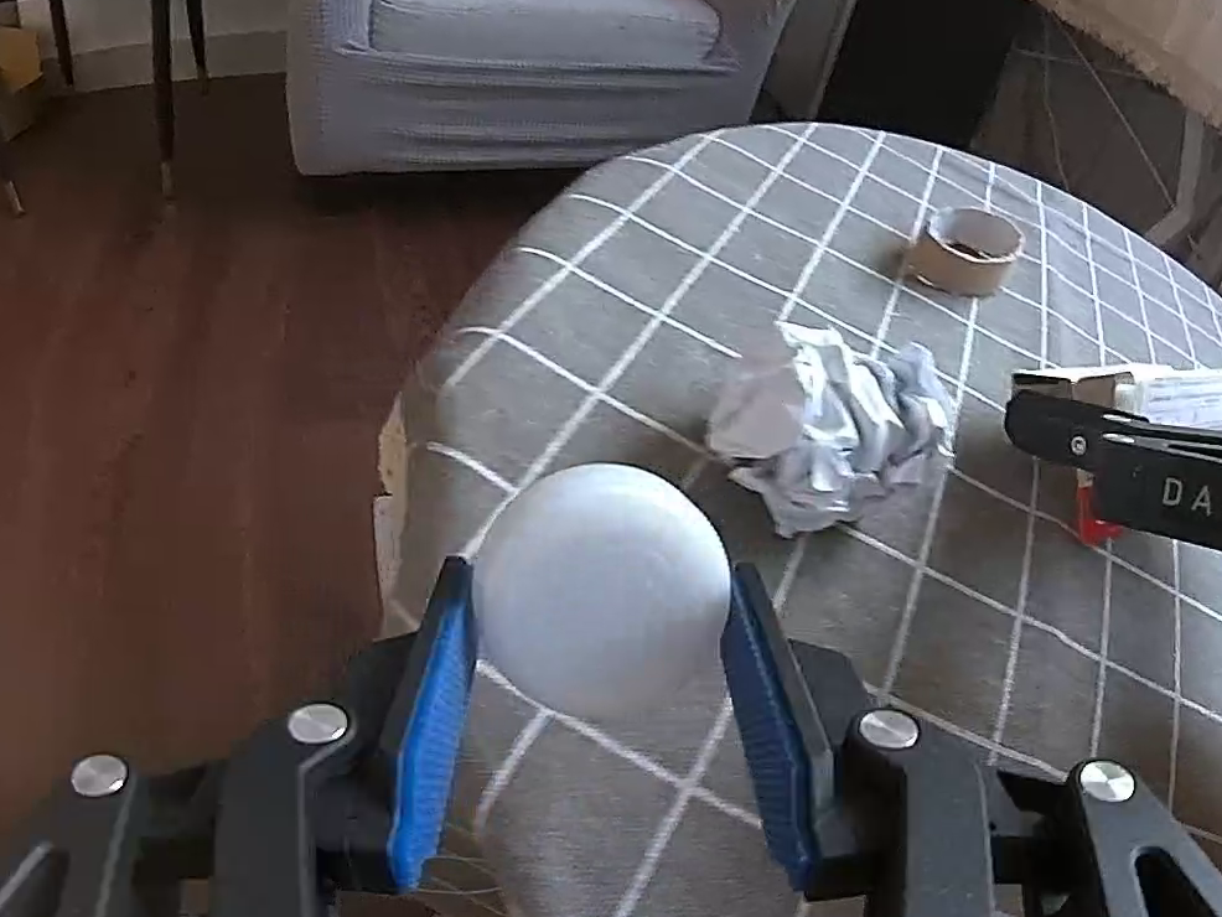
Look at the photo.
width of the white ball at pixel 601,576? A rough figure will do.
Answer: ~38 mm
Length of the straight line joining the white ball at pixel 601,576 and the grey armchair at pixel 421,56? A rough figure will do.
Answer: ~918 mm
